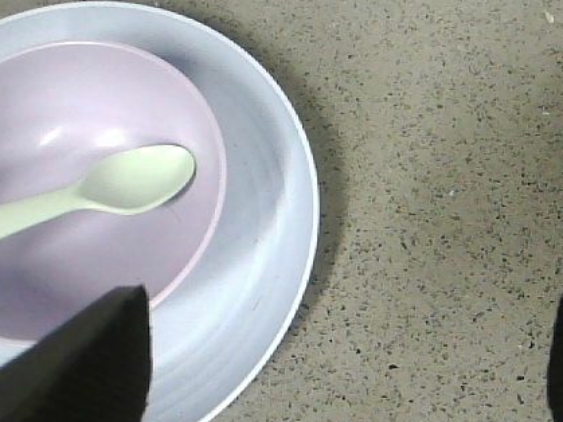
### How far back from the lens is the small pale spoon near (137, 179), in millimetres?
The picture puts the small pale spoon near (137, 179) at a depth of 319 millimeters.

### Tell me the gap between the fingertips and the plate near (225, 320). In millimetres, please.
The plate near (225, 320) lies roughly 206 millimeters from the fingertips.

### how much distance between gripper fingers and the bowl near (22, 131)
In millimetres, please.
The distance separating the bowl near (22, 131) from the fingertips is 273 millimeters.

### If you want to line up with the small pale spoon near (137, 179), is it a left or a right move?
The small pale spoon near (137, 179) lies to the gripper's left.

